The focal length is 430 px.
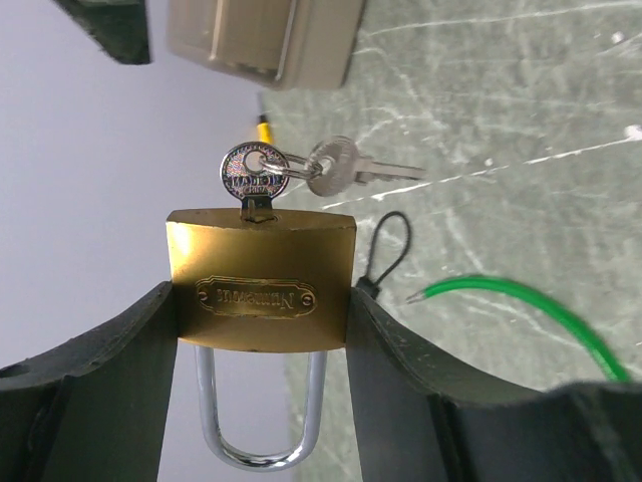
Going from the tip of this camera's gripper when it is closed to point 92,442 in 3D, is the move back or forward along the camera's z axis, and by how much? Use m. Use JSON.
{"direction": "back", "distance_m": 0.078}

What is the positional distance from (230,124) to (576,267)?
0.604 metres

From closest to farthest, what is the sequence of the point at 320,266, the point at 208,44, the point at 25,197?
the point at 320,266 → the point at 208,44 → the point at 25,197

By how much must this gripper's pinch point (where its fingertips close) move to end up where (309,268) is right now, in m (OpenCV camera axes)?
(0.015, -0.010, -0.018)

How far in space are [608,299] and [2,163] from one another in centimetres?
74.0

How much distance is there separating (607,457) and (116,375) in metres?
0.077

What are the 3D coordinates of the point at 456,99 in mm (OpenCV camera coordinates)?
(149, -156, 494)

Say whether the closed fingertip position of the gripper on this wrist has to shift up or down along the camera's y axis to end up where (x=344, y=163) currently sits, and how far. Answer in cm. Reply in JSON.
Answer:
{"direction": "up", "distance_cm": 4.2}

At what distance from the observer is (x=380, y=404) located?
9.1 cm

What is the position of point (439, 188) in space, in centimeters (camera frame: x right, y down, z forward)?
(13.7, -6.1, 51.9)

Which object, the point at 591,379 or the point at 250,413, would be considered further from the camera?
the point at 250,413

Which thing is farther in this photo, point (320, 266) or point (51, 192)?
point (51, 192)

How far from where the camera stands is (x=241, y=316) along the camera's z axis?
0.132 metres

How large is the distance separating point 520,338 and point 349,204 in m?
0.295

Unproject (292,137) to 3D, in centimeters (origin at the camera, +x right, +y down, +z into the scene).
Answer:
(-5.2, -18.1, 75.8)

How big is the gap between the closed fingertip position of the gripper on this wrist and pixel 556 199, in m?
0.361

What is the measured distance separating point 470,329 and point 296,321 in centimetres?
40.7

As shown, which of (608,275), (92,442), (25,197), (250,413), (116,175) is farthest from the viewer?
(250,413)

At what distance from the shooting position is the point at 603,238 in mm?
388

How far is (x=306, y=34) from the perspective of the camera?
21.93 inches

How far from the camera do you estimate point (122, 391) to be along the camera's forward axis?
8.3cm

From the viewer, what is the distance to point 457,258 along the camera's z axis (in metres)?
0.504

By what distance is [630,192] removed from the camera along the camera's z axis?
0.371 m

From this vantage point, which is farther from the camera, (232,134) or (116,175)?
(232,134)

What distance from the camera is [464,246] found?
1.626ft

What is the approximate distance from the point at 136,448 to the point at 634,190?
41.3cm

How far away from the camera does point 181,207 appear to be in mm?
729
